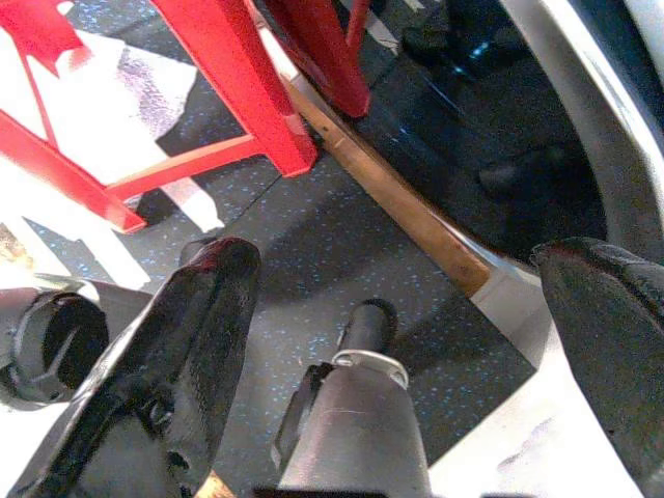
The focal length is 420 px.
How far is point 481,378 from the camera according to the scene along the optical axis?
0.658 m

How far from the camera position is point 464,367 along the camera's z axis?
660 millimetres

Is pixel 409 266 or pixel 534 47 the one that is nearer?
pixel 534 47

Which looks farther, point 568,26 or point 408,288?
point 408,288

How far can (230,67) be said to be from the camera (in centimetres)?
38.4

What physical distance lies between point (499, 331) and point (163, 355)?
0.675 metres

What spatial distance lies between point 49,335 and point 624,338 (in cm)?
33.7

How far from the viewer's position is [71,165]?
0.516m

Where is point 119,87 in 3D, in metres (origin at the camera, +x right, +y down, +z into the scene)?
(-0.385, -0.279, 0.746)

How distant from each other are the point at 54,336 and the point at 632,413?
34.0cm

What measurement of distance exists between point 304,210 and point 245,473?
43.1 cm

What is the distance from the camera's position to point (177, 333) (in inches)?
2.43

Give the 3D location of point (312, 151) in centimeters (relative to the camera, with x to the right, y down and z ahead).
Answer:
(-3.5, -13.7, 62.6)

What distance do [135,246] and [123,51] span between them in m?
0.347

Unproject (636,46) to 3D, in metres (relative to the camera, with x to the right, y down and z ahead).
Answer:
(0.119, -0.079, 0.169)

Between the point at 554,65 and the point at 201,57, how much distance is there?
0.935 ft

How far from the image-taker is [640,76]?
0.551 feet

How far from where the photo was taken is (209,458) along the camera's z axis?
0.221ft

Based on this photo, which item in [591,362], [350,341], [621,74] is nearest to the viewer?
[591,362]

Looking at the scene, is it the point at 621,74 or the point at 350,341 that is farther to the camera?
the point at 350,341

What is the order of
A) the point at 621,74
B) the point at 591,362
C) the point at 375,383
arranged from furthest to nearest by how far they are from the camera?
the point at 375,383 → the point at 621,74 → the point at 591,362

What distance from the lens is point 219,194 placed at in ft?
2.284

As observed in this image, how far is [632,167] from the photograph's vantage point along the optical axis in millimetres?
182
